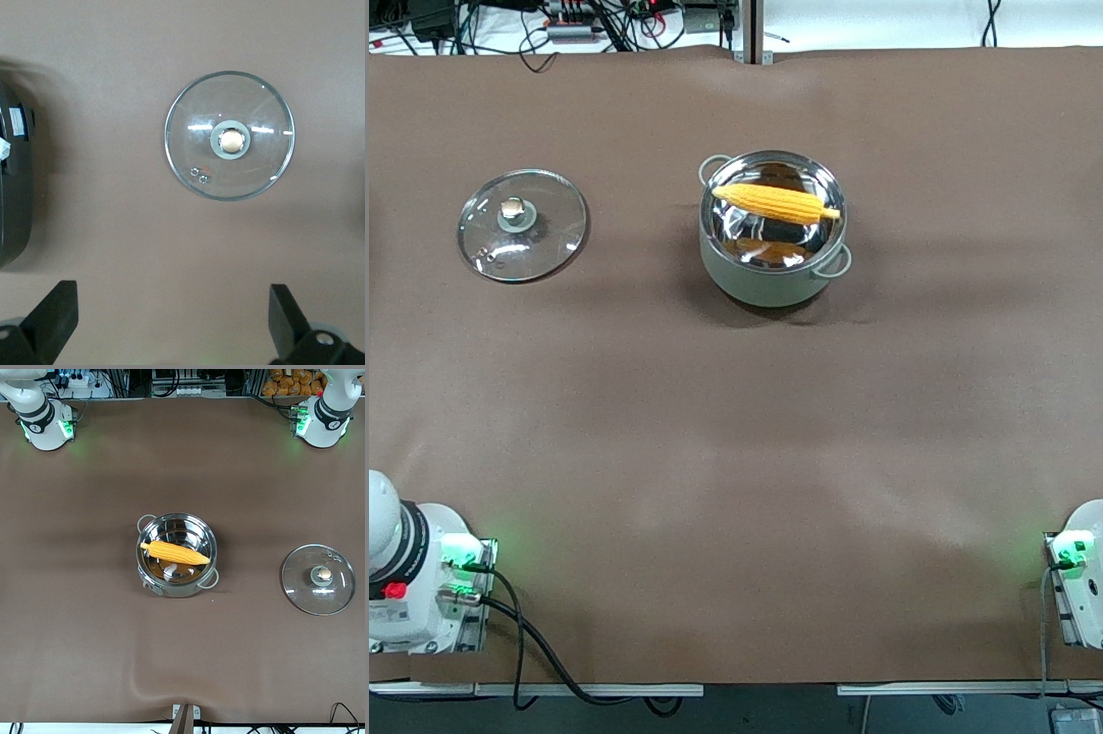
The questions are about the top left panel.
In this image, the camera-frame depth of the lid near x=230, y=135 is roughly 56 cm.
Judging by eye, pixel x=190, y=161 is 62 cm from the camera.
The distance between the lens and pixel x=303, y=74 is 58 cm.
